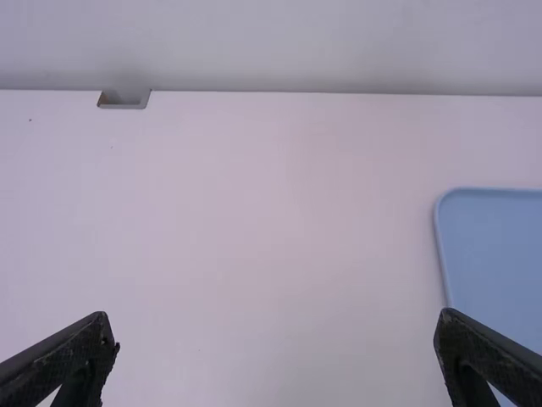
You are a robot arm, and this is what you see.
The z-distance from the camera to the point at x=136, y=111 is 16.1 inches.
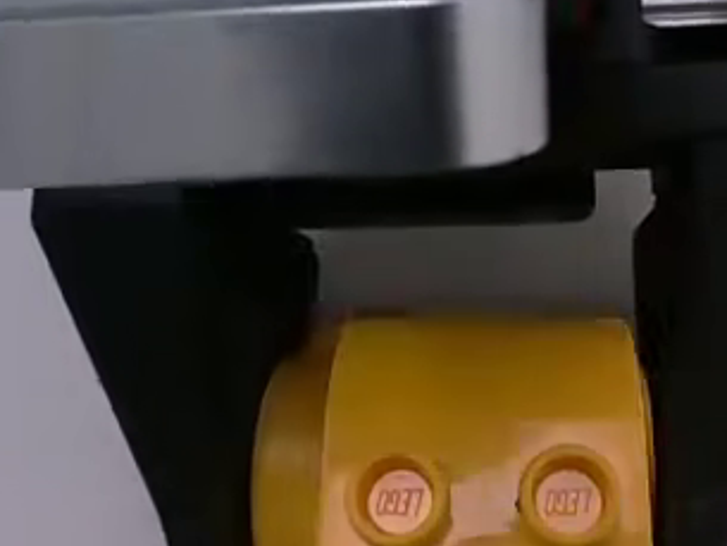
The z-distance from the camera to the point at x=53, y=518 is 6.6 inches.
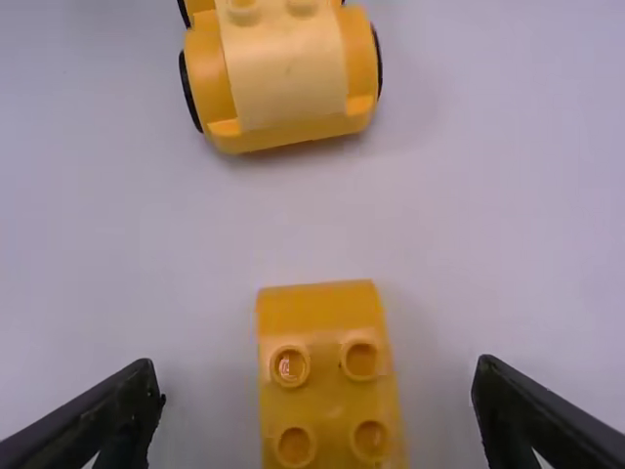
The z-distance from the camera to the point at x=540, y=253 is 4.8 inches.
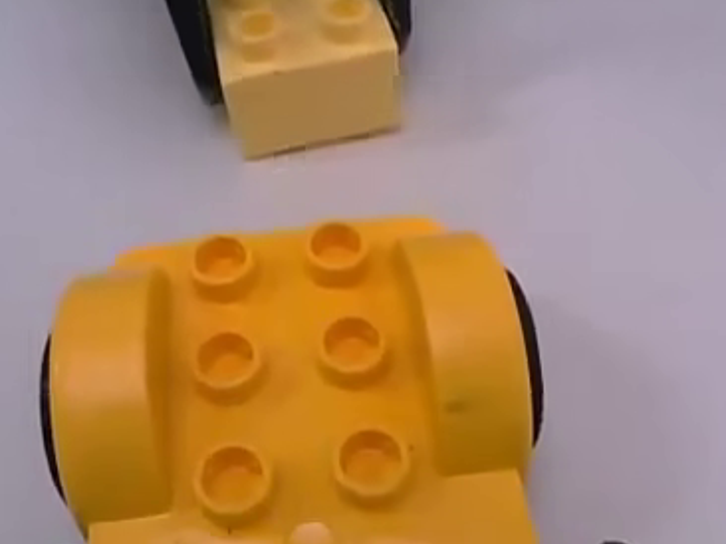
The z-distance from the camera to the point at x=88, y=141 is 6.3 inches.
